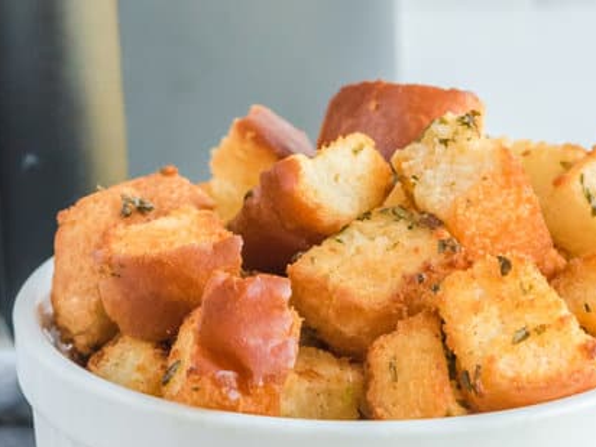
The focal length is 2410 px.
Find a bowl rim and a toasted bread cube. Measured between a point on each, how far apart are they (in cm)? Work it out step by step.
Bowl rim: at (366, 437), depth ≈ 43.4 cm
Toasted bread cube: at (88, 237), depth ≈ 47.8 cm
Offset across the image ≈ 6.7 cm
Depth offset = 47.8 - 43.4 = 4.4 cm
Total distance = √(offset across the image² + depth offset²) = √(6.7² + 4.4²) = 8.0 cm
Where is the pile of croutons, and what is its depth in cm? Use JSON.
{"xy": [376, 266], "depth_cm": 45.4}
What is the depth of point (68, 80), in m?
0.626
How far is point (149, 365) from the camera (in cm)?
45.7
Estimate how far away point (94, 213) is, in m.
0.481
